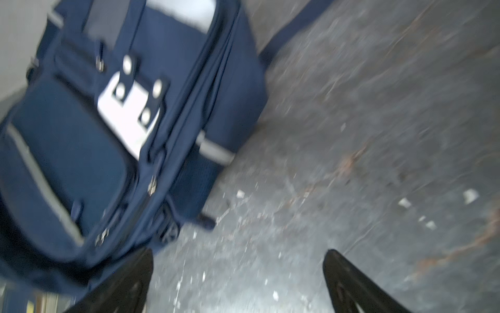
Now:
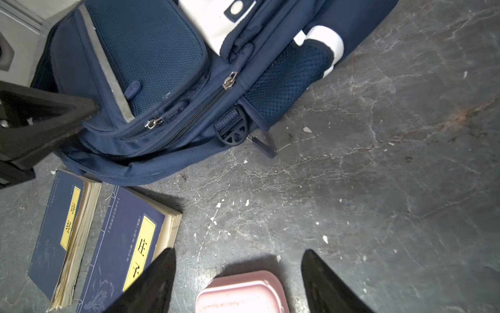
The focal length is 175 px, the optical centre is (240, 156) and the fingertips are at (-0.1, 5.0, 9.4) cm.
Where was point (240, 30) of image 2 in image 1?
[151, 140]
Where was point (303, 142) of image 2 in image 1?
[238, 207]
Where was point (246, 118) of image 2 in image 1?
[173, 219]
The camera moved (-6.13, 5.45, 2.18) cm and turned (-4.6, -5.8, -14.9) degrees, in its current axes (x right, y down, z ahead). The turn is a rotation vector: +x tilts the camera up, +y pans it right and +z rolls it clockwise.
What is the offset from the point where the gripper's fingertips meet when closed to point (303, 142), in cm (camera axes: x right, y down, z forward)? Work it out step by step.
Match in image 1: (238, 207)
Lens distortion: small
With the camera's turn undone = (238, 207) rotated by (4.6, 5.8, 14.9) degrees = (244, 192)
Shift in x = 244 - 303 = -59 px
Pixels from centre = 244 - 240 = 4 px
Depth = (focal length * move right - pixels from centre * move ahead) / shift = (175 * (-6.13) - 4 * 2.18) / (-59) = (-1072.75 - 8.72) / (-59) = -1081.47 / (-59) = 18.3 cm
Right of the camera = (x - centre x) * depth / focal length = (303 - 240) * 18.3 / 175 = 6.6 cm
Down from the camera = (y - centre y) * depth / focal length = (142 - 156) * 18.3 / 175 = -1.5 cm
From the fingertips = (right, down, depth) - fingertips = (6.6, -1.5, 18.3) - (-0.1, 5.0, 9.4) = (6.7, -6.5, 8.9) cm
If I closed now, would that point be between the fingertips? no
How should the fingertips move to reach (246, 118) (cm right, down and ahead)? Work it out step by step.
Match in image 1: (173, 219)
Lens distortion: small, but non-square pixels can throw off triangulation
Estimated depth ~ 16.0 cm
Right of the camera ~ 0.6 cm
Down from the camera ~ -3.2 cm
From the fingertips = (right, down, depth) - fingertips = (0.6, -3.2, 16.0) - (-0.1, 5.0, 9.4) = (0.7, -8.2, 6.6) cm
If I closed now, would that point be between the fingertips? no
